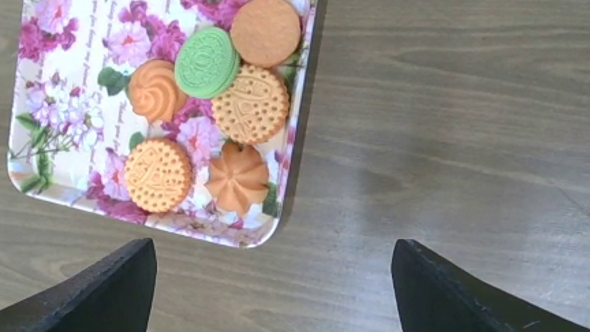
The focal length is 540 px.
Q: Does the dotted orange cookie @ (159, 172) fall inside the left half of the frame?
A: yes
Q: Which direction, left or right, would you tug the dotted orange cookie to get it nearer the middle of the image?
A: right
